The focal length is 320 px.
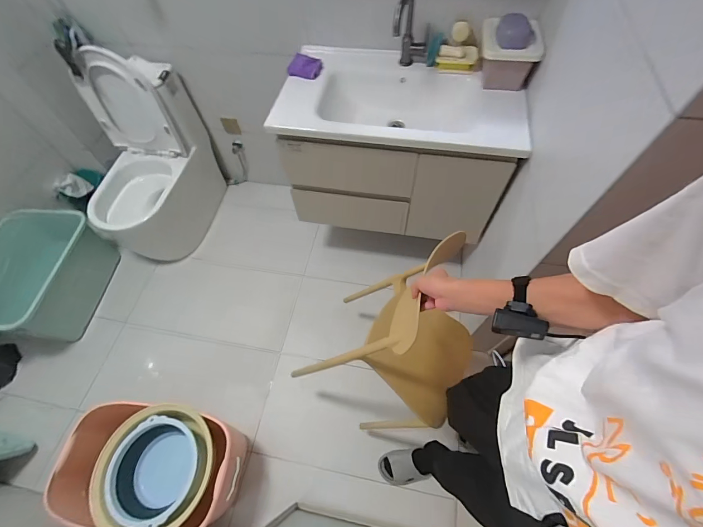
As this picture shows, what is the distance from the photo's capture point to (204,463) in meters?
1.012

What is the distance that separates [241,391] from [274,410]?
216 millimetres

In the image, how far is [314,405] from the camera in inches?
51.65

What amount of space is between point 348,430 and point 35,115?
1.854m

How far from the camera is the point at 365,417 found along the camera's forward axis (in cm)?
129.6

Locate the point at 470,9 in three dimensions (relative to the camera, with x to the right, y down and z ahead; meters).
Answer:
(0.360, -0.768, 0.982)

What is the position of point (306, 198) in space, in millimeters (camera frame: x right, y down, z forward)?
(-178, -255, 1271)

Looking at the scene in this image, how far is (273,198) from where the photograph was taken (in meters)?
1.856

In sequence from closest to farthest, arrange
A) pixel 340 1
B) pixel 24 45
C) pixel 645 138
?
pixel 645 138, pixel 340 1, pixel 24 45

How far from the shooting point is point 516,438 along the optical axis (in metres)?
0.494

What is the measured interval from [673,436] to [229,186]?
2050 mm

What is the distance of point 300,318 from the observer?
149.1cm

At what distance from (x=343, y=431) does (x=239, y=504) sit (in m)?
0.436

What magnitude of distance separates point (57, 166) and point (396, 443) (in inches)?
77.17

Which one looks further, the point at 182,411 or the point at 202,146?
the point at 202,146

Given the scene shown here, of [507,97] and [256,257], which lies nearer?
[507,97]

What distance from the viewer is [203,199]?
5.458 ft

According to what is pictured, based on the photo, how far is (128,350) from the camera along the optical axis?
1448 mm

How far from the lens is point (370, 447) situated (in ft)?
4.082

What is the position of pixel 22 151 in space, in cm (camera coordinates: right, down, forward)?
(-146.1, -49.6, 143.8)

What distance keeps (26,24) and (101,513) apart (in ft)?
5.470

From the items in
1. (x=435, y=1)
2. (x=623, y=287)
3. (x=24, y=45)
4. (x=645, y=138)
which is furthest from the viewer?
(x=24, y=45)
